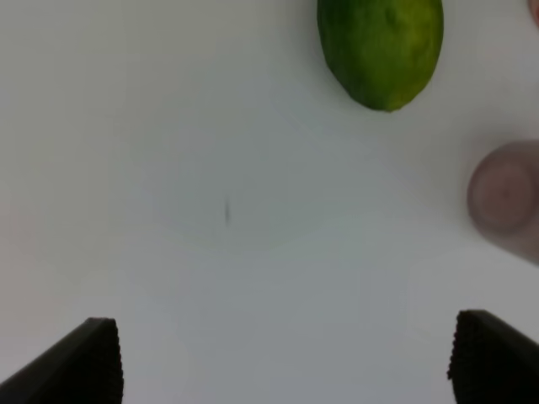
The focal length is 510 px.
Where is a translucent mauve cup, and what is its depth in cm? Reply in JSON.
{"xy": [505, 198], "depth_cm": 26.6}
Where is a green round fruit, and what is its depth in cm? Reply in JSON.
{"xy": [381, 46], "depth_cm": 23.9}
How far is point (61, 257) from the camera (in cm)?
29.0
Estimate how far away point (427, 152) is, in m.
0.298
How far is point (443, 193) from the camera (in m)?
0.301
